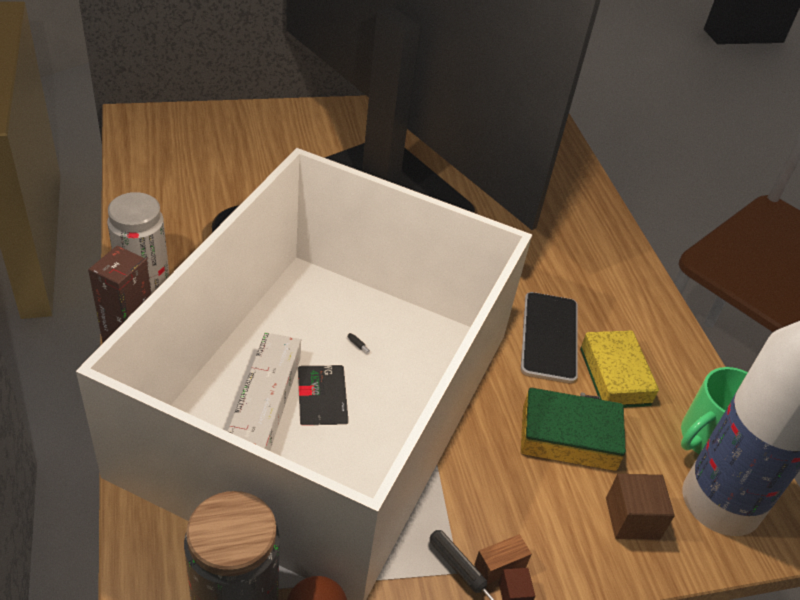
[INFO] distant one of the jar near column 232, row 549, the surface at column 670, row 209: the surface at column 670, row 209
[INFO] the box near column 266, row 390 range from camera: 96.6 centimeters
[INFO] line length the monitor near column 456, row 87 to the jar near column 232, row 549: 61.1 centimeters
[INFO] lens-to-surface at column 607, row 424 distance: 98.6 centimeters
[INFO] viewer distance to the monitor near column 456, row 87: 107.1 centimeters
